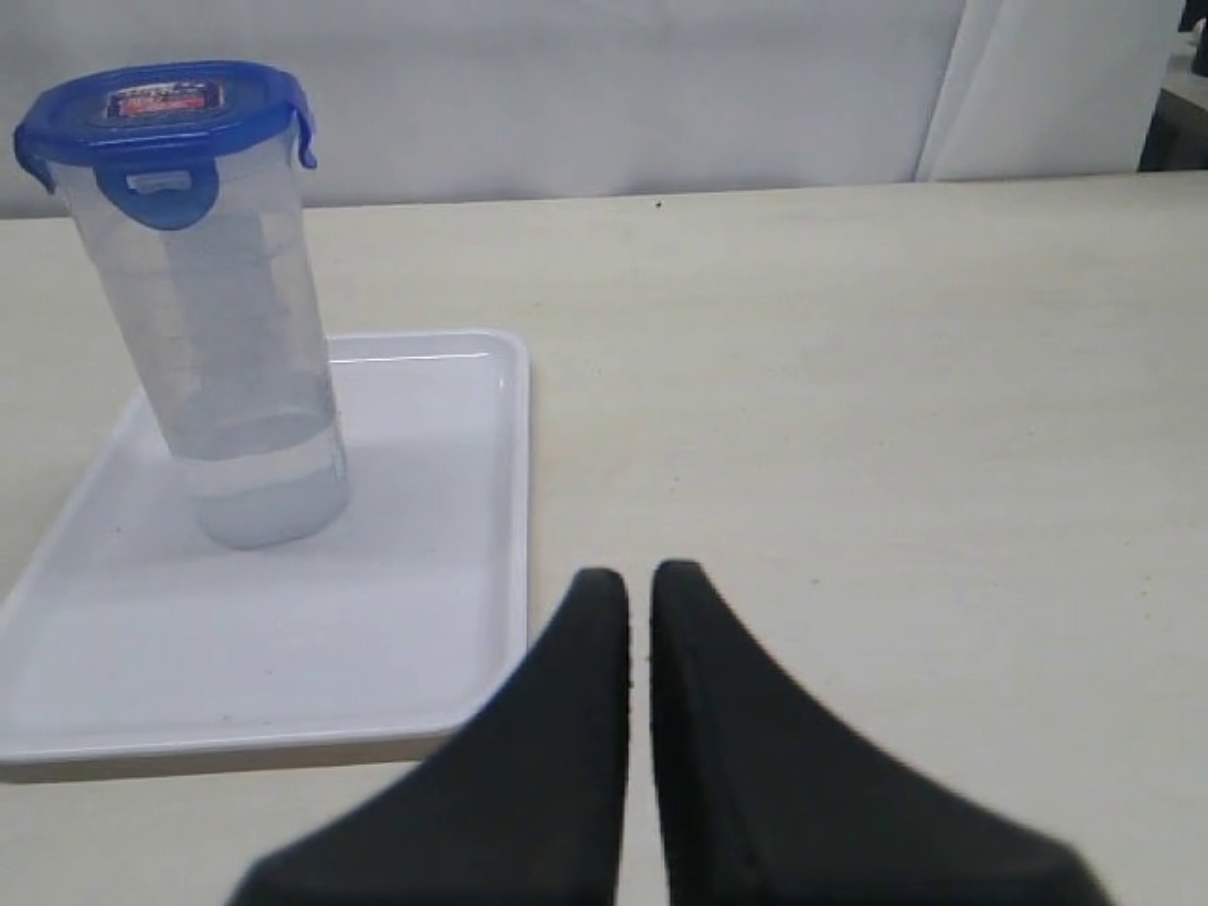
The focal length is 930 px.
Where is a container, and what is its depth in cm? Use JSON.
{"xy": [170, 159], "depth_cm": 28.1}
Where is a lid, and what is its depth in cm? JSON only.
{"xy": [161, 117], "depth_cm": 29.0}
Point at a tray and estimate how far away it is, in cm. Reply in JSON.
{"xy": [153, 642], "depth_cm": 34.8}
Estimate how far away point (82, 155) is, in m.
0.276
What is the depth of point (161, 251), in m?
0.303
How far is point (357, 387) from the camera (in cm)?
48.5
